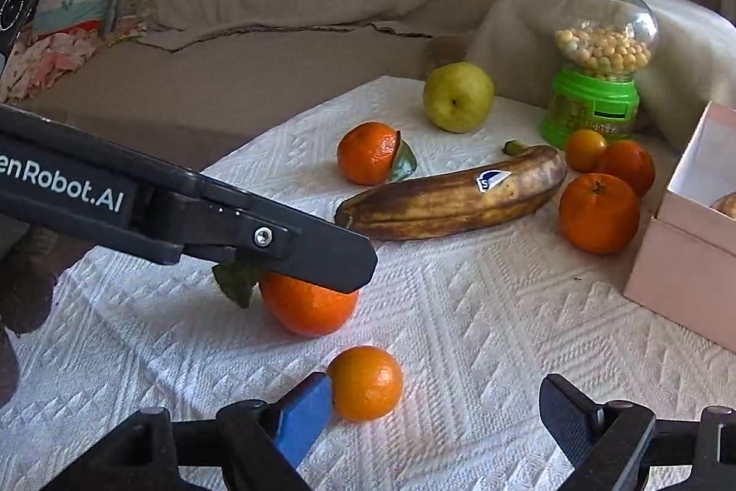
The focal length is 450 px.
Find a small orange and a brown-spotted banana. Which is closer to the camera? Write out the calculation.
Small orange: pixel (366, 384), depth ≈ 16.4 cm
Brown-spotted banana: pixel (460, 202), depth ≈ 24.6 cm
Depths: 16.4 < 24.6
Answer: small orange
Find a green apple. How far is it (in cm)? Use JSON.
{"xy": [458, 96], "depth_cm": 34.3}
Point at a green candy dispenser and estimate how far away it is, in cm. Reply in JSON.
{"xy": [602, 65], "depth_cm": 30.4}
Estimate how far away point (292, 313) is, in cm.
18.3
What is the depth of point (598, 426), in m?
0.09
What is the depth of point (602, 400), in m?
0.18
